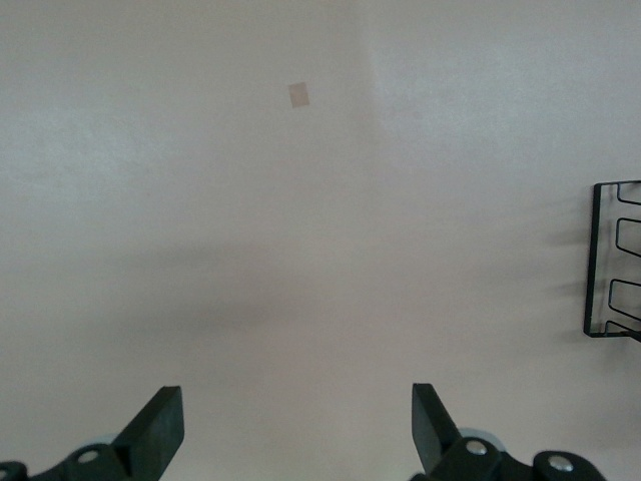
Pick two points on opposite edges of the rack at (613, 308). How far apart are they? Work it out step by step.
Real size ≈ 22.8 cm
Opposite edges: (612, 182), (612, 337)
Size in pixels = 337 - 182 = 155 px
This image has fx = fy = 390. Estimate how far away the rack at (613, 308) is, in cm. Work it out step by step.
Distance = focal length * real size / size in pixels = 390 * 22.8 / 155 = 57.4 cm
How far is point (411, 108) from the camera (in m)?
0.520
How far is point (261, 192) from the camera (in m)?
0.545
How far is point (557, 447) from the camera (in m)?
0.615
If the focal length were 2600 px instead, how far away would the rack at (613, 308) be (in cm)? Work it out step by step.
Distance = focal length * real size / size in pixels = 2600 * 22.8 / 155 = 382.5 cm
